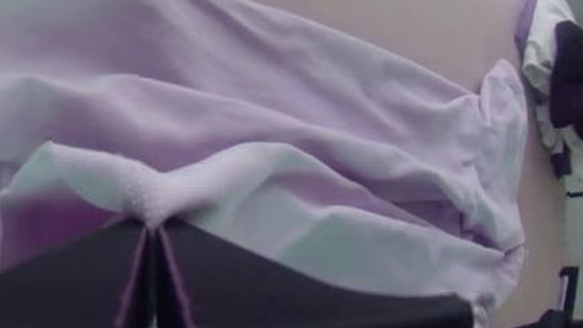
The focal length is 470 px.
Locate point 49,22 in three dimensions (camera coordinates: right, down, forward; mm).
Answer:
(-119, -71, 201)

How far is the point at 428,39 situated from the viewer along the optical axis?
460 mm

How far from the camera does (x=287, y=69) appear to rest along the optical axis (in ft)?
1.020

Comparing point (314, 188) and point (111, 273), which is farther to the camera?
point (314, 188)

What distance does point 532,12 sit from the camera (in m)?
0.690

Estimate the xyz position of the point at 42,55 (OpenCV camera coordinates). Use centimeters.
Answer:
(-12.1, -5.3, 19.9)

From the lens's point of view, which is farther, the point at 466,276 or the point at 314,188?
the point at 466,276

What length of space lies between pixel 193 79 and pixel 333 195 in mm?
113

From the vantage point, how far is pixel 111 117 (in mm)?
195

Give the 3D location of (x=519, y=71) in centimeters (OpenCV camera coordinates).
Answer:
(37.1, -12.7, 66.6)

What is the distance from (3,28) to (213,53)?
11.8 cm

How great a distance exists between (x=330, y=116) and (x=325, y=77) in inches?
1.10

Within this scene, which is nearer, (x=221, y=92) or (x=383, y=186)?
(x=221, y=92)

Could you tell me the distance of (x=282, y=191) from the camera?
0.261 meters

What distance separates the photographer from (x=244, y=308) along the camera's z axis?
5.4cm

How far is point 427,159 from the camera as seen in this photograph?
0.413 meters

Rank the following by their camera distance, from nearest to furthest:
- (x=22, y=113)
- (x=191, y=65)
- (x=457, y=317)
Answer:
1. (x=457, y=317)
2. (x=22, y=113)
3. (x=191, y=65)

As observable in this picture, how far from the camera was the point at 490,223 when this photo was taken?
0.464m

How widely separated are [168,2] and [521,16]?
68.6 cm

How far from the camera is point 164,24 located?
231 mm

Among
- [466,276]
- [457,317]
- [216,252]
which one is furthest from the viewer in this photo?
[466,276]

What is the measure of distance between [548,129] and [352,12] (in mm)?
505

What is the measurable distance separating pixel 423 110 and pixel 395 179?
11.9cm
